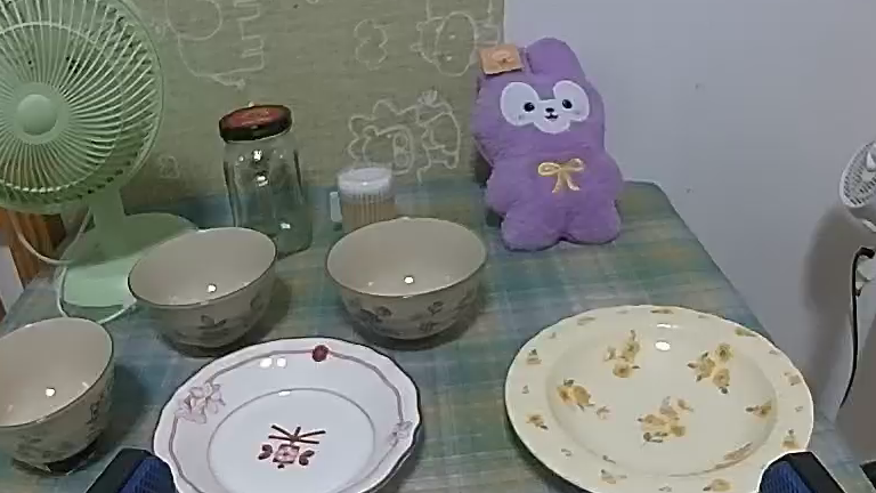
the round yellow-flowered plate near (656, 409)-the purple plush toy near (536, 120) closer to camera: round yellow-flowered plate
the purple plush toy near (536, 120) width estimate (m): 0.120
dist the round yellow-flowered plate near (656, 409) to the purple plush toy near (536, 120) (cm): 32.1
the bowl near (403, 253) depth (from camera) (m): 0.581
